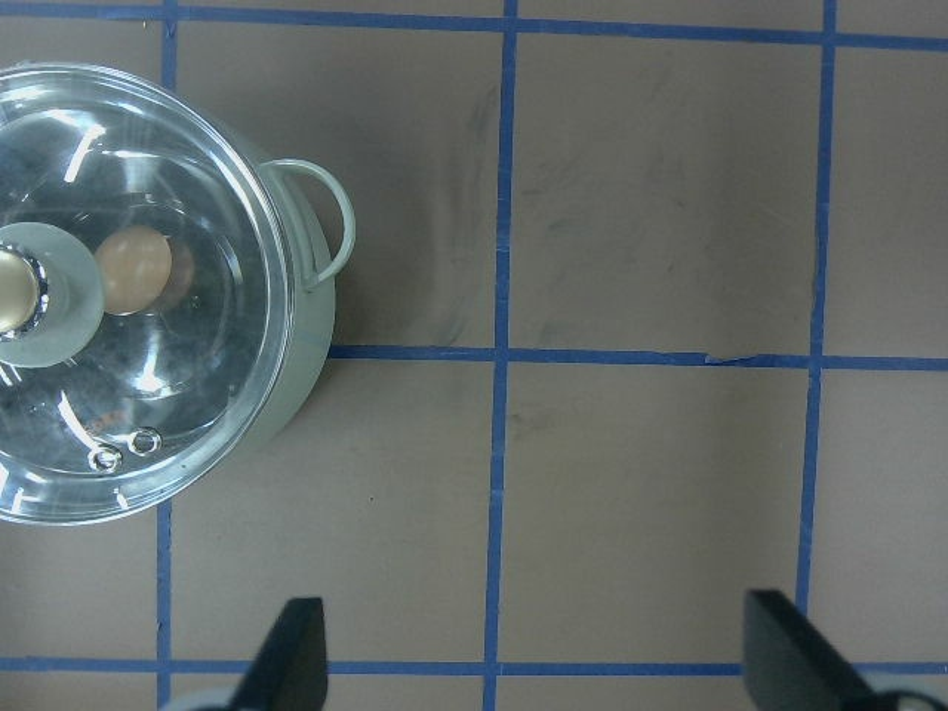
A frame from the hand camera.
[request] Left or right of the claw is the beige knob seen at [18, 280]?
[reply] left
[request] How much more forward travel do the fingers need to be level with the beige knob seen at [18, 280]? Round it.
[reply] 6 inches
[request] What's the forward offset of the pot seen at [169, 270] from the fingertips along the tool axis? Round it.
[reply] 11 inches
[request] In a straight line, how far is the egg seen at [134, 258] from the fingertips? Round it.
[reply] 14 inches
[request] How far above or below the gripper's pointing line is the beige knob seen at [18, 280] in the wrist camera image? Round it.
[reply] up 3 inches
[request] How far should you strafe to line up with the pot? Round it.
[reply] left 8 inches
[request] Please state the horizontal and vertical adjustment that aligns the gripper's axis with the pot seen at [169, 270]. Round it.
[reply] left 8 inches and up 3 inches
